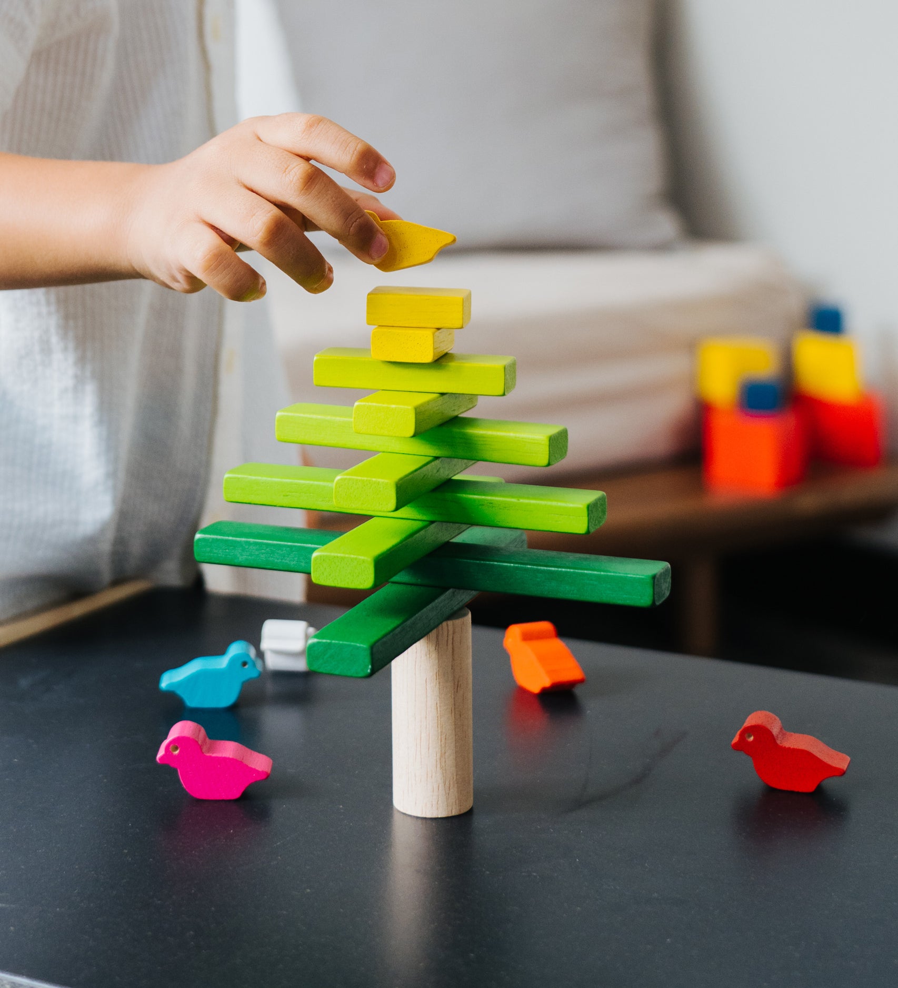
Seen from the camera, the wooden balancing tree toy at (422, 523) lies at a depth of 564 mm.
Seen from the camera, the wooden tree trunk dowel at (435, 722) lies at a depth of 564 mm.
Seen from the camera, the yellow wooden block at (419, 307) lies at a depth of 548 mm.
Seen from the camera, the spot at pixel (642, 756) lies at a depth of 620 mm.
